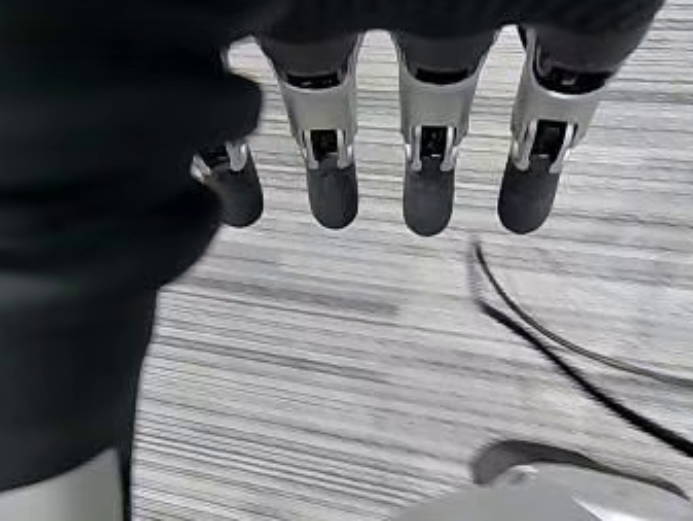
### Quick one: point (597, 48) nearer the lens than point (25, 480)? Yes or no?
No

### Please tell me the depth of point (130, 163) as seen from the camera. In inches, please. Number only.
2.6

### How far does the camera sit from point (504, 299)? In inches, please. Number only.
24.2

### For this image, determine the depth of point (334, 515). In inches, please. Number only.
24.3

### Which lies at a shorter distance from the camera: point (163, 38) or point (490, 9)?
point (163, 38)

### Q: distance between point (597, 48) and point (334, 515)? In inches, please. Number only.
22.9

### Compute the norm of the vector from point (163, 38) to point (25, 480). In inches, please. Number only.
1.8

